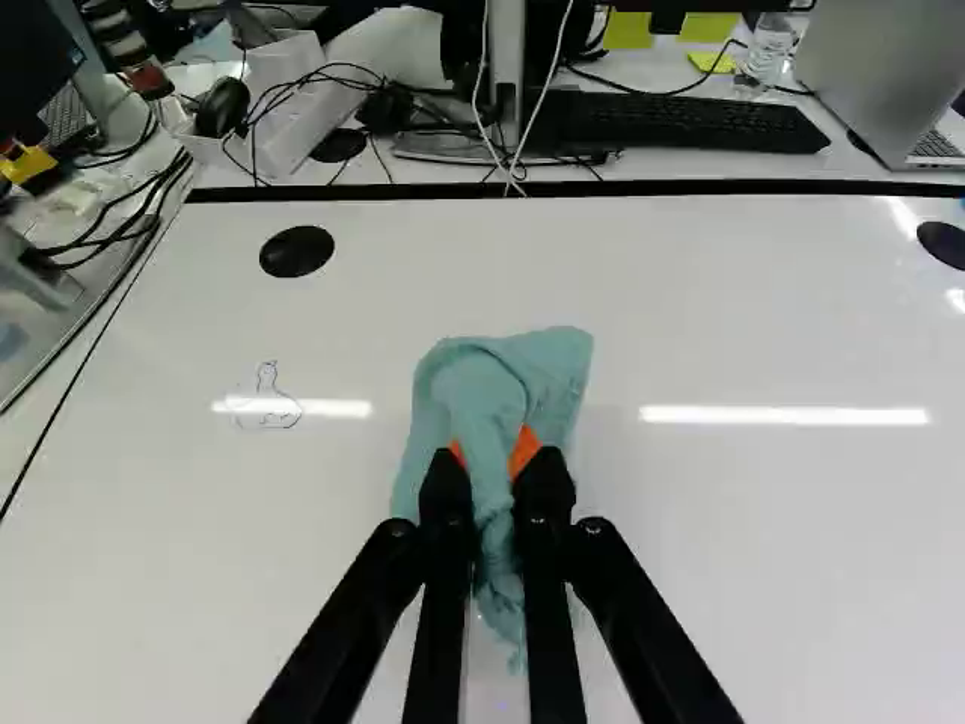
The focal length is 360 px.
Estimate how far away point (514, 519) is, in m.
0.131
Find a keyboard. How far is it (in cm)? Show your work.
Pixel: (578, 121)
Edges: (536, 121), (808, 121)
Apparent size = 808 − 536 = 272 px
Real size ≈ 40.9 cm
Depth = focal length × real size ÷ apparent size = 360 × 40.9 ÷ 272 = 54.1 cm
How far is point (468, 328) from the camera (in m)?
0.383
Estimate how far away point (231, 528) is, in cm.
28.9
